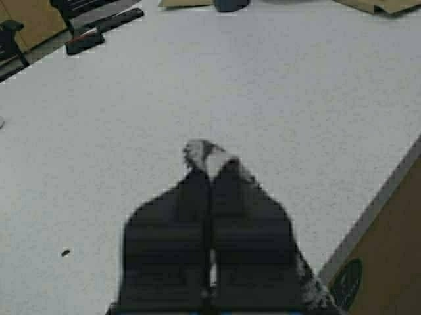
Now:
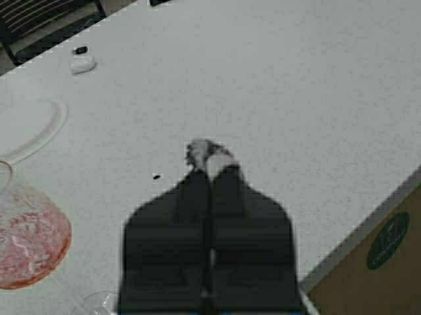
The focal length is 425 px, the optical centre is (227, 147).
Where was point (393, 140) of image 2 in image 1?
[333, 179]
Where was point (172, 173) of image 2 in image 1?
[82, 246]
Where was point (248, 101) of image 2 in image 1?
[171, 150]
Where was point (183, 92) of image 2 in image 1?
[99, 147]
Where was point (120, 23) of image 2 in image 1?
[34, 76]
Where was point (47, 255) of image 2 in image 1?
out of view
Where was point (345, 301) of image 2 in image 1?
out of view
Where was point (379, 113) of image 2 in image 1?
[315, 150]
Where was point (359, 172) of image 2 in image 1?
[299, 223]
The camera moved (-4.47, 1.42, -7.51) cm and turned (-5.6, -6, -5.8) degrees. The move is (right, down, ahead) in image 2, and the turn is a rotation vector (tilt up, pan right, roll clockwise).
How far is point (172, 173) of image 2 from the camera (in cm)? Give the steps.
Same point in image 1: (82, 246)
Lens distortion: small
With the camera's turn undone = (82, 246) rotated by (5.6, 6, 5.8) degrees = (125, 189)
Parallax in x = 125 - 172 = -47 px
Pixels from centre = 125 - 227 = -102 px
Depth = (focal length × move right - pixels from centre × move ahead) / parallax = (425 × (-4.47) - (-102) × (-7.51)) / (-47) = (-1899.75 - 766.02) / (-47) = -2665.77 / (-47) = 56.7 cm
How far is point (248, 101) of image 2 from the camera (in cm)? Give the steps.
Same point in image 1: (171, 150)
Lens distortion: small
With the camera's turn undone = (171, 150) rotated by (5.6, 6, 5.8) degrees = (218, 105)
Parallax in x = 218 - 248 = -30 px
Pixels from centre = 218 - 227 = -9 px
Depth = (focal length × move right - pixels from centre × move ahead) / parallax = (425 × (-4.47) - (-9) × (-7.51)) / (-30) = (-1899.75 - 67.59) / (-30) = -1967.34 / (-30) = 65.6 cm
